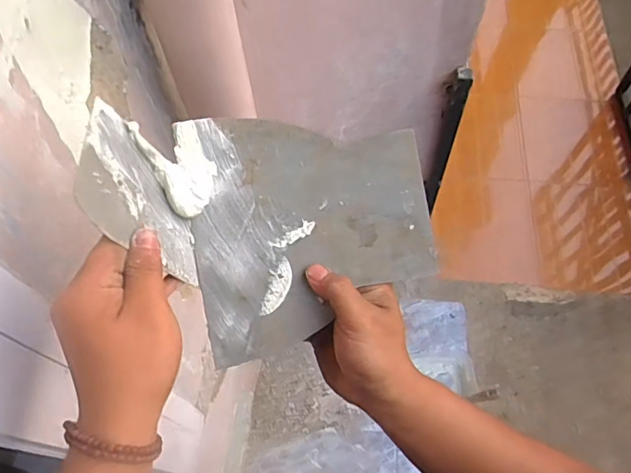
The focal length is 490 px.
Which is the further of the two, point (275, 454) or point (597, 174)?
point (597, 174)

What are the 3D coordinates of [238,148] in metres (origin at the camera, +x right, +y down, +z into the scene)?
(-0.061, -0.070, 0.390)

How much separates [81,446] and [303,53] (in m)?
0.630

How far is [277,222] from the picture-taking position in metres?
0.388

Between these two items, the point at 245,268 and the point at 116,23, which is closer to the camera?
the point at 245,268

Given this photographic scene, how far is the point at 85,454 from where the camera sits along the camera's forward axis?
278mm

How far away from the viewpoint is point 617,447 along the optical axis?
1318mm

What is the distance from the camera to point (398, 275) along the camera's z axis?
38.6 centimetres

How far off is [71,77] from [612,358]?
150.1cm

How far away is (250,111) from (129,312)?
423 mm

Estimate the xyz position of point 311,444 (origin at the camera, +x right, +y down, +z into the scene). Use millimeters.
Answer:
(-10, 567, 1343)

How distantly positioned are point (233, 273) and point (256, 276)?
1.8 centimetres

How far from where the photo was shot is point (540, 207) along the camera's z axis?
84.07 inches

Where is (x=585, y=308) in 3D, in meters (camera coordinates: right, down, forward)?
(0.795, 0.212, 1.455)

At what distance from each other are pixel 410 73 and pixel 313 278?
0.589 metres

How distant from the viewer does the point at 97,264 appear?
0.294 meters

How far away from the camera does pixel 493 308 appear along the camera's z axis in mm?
1461

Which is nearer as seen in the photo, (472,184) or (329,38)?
(329,38)

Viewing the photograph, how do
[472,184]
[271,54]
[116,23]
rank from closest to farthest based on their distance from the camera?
1. [116,23]
2. [271,54]
3. [472,184]

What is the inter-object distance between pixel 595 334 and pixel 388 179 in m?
1.310

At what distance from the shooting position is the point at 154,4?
1.572ft

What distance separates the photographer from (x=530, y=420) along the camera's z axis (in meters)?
1.337

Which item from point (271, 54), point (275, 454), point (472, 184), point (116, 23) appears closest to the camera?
point (116, 23)
